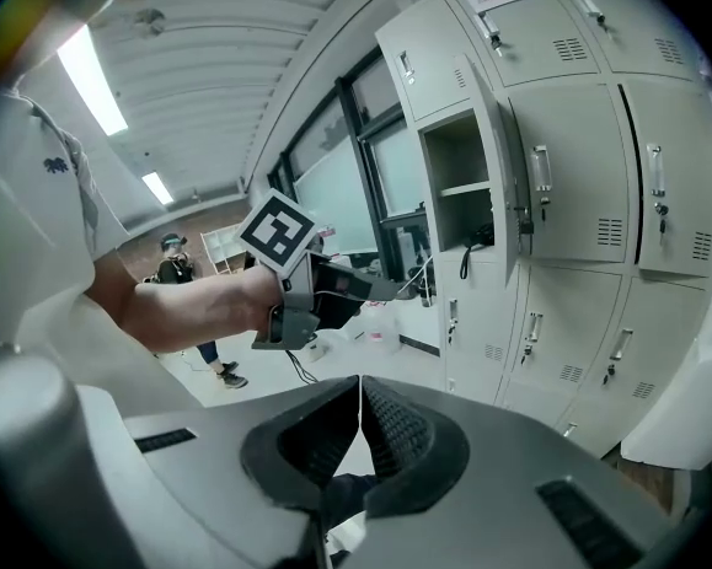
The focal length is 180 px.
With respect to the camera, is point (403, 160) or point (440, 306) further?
point (403, 160)

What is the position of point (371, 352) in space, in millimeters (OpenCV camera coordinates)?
(147, 631, 1661)

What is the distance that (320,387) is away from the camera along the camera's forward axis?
9.2 centimetres

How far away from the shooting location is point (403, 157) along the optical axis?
1.299m

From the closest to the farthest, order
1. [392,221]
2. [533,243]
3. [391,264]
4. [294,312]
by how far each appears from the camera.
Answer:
[294,312], [533,243], [392,221], [391,264]

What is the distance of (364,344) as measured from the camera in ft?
5.889

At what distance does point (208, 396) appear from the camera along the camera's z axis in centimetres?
148.0

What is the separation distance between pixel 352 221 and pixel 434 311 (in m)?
1.343

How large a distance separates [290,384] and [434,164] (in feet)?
6.078

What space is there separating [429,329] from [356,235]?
1322 millimetres

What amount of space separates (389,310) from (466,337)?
0.898 metres

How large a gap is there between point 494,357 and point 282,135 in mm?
3295

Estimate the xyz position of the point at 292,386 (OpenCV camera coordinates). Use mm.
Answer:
(-576, 906, 1485)

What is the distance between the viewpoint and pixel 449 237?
25.34 inches

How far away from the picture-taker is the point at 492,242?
0.548 metres

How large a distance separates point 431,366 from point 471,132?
1469mm

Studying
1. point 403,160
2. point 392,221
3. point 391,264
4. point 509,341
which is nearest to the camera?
point 509,341

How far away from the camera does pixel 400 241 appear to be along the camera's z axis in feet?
6.046

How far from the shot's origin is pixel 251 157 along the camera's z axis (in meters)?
2.756

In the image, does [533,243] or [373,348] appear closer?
[533,243]

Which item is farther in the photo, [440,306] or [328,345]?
[328,345]

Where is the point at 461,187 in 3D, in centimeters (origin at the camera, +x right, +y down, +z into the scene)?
(34.5, -32.3, 52.2)

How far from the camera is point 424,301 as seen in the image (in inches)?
54.89
